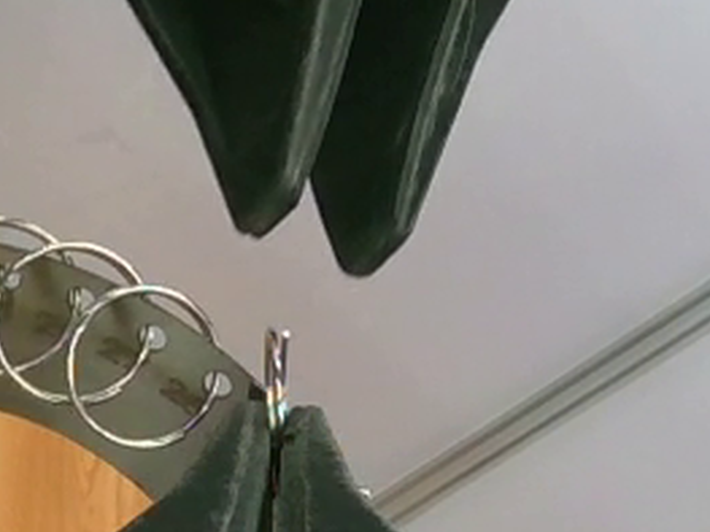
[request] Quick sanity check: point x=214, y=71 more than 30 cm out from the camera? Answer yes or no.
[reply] No
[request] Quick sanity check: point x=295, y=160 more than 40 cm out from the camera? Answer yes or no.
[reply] No
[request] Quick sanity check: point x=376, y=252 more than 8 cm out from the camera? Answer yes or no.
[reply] Yes
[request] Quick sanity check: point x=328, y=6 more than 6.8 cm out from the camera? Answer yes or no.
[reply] Yes
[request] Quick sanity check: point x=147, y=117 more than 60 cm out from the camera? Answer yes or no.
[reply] Yes
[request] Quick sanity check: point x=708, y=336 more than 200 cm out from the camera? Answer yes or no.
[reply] No
